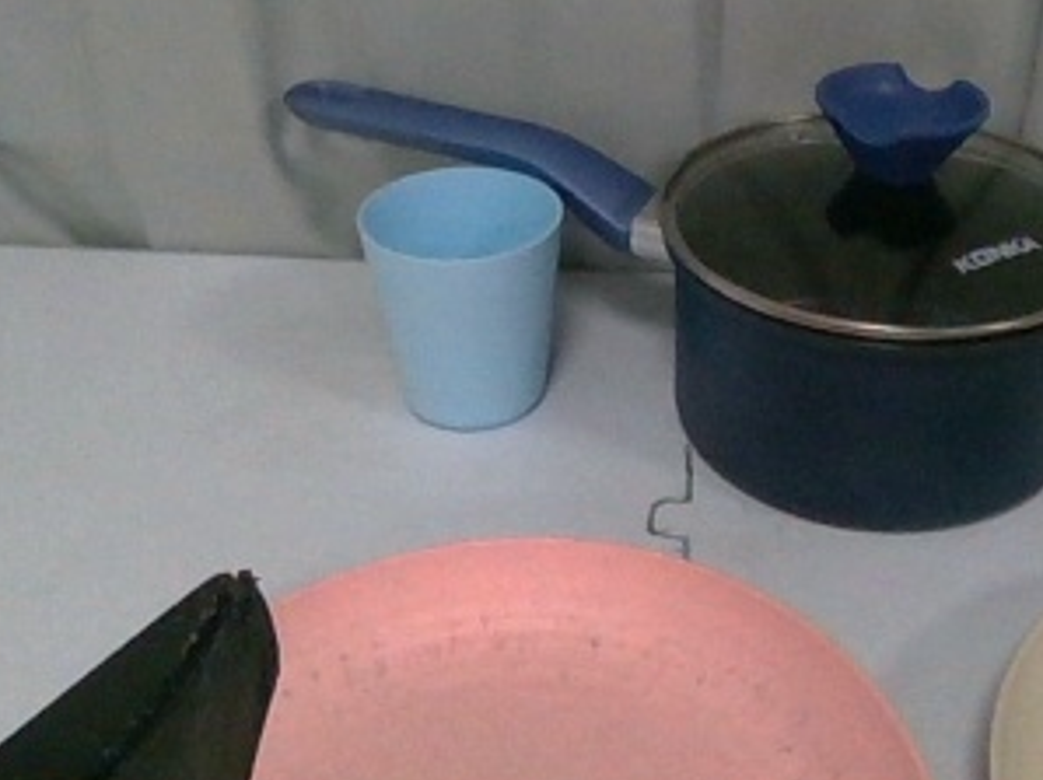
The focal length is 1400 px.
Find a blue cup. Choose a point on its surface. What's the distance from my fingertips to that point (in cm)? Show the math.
Where the fingertips would meet: pixel (808, 588), depth ≈ 10.2 cm
Blue cup: pixel (470, 369), depth ≈ 53.3 cm
Ahead = object depth - fingertip depth = 53.3 - 10.2 = 43.1 cm
Right of the fingertips ≈ -9.1 cm
Down from the fingertips ≈ 0.7 cm
Distance = sqrt(ahead^2 + right^2 + down^2) = sqrt(43.1^2 + (-9.1)^2 + 0.7^2) = 44.1 cm
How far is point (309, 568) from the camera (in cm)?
48.7
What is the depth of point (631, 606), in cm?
44.7
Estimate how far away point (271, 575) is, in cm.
48.5
